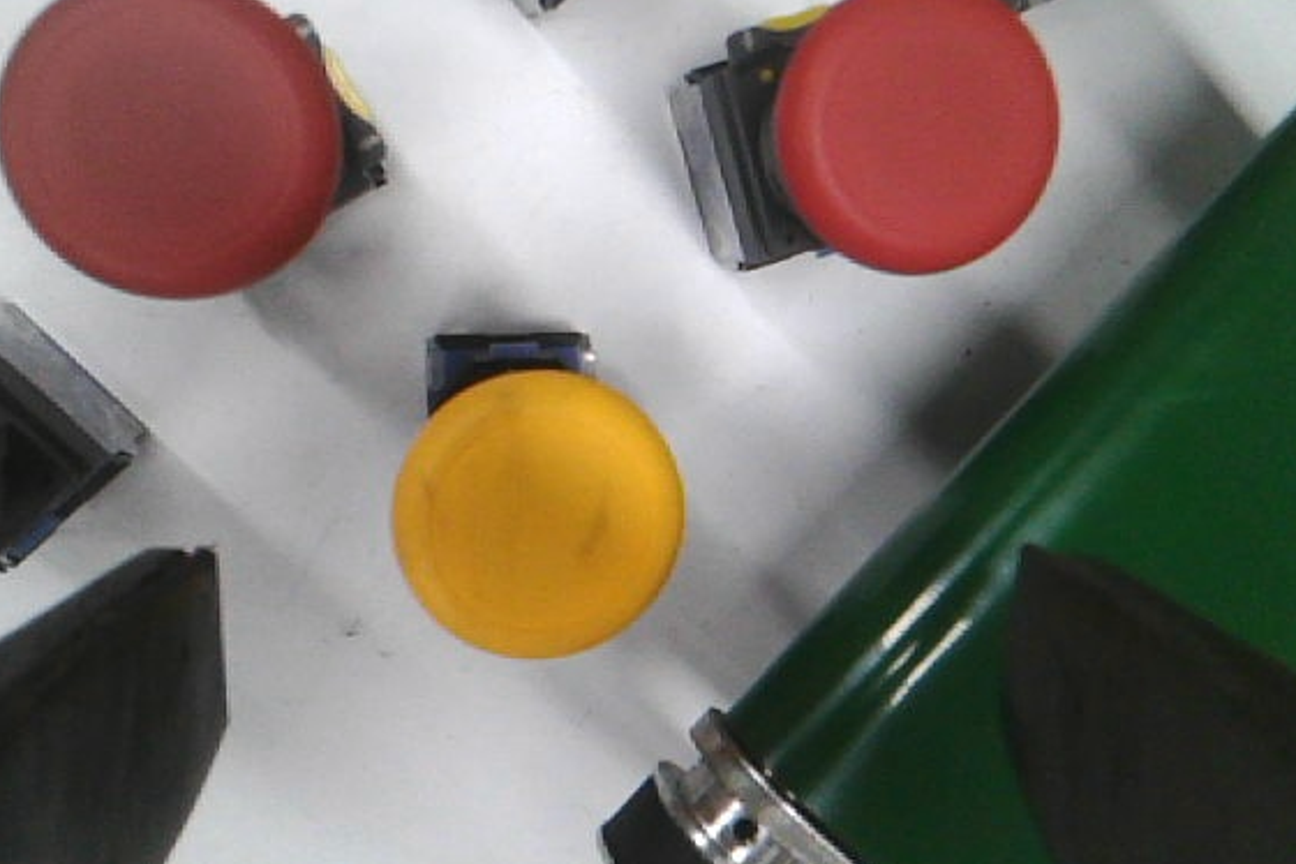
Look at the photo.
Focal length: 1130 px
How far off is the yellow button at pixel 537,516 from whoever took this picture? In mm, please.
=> 147
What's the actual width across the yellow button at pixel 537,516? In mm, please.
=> 38
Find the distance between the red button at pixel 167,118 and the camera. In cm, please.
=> 13.2
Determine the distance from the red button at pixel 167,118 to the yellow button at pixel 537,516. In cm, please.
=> 6.5
